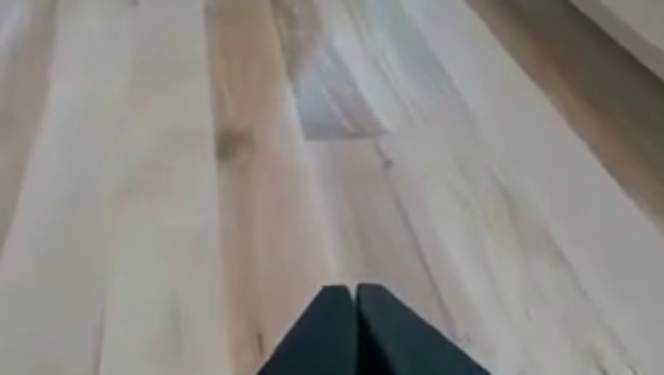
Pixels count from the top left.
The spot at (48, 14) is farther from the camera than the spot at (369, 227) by 165 millimetres.
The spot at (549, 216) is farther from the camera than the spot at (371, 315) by 209 millimetres.
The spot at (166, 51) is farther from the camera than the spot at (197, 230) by 130 millimetres.
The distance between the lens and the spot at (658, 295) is 267 millimetres.
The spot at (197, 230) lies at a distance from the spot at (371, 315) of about 203 millimetres.
